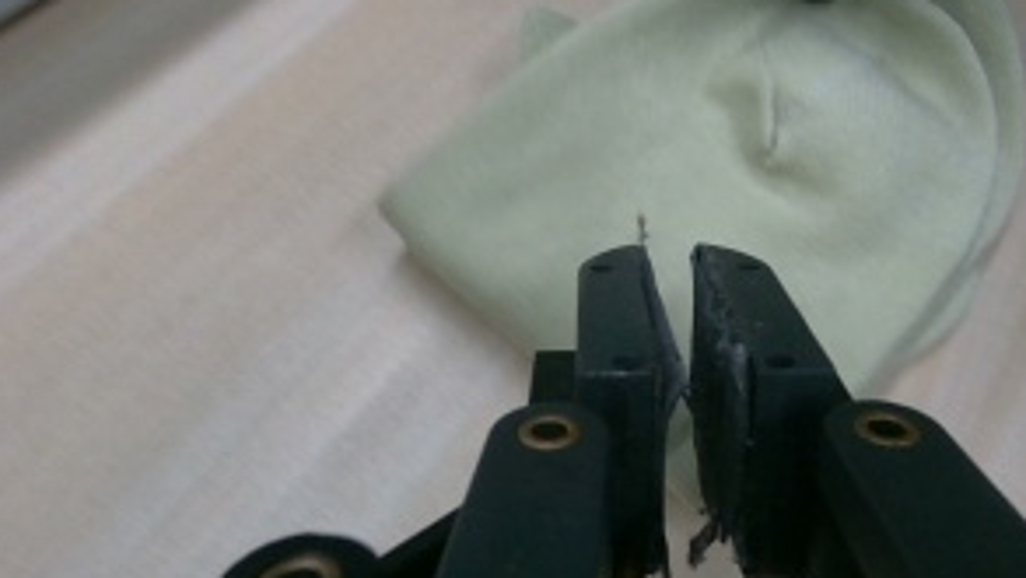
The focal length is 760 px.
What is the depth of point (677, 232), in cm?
13.5
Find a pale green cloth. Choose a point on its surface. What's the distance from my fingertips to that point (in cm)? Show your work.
Where the fingertips would meet: at (674, 306), depth ≈ 11.4 cm
Pale green cloth: at (747, 120), depth ≈ 13.6 cm
Ahead = object depth - fingertip depth = 13.6 - 11.4 = 2.2 cm
Right of the fingertips ≈ 1.5 cm
Down from the fingertips ≈ -3.2 cm
Distance = sqrt(ahead^2 + right^2 + down^2) = sqrt(2.2^2 + 1.5^2 + (-3.2)^2) = 4.2 cm
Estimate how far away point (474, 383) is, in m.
0.13
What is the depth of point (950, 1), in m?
0.15
